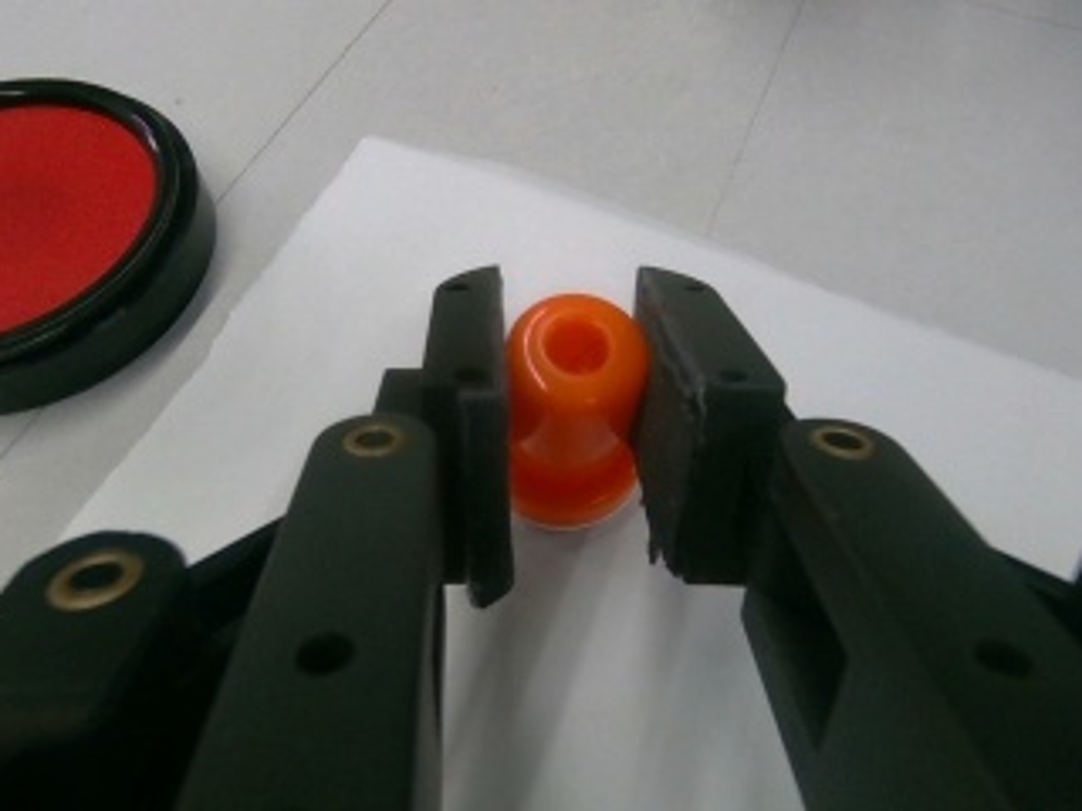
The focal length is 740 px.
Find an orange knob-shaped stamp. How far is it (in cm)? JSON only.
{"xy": [573, 407], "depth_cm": 9.4}
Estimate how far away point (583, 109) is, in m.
0.158
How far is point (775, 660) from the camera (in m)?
0.076
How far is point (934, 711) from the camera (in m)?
0.047
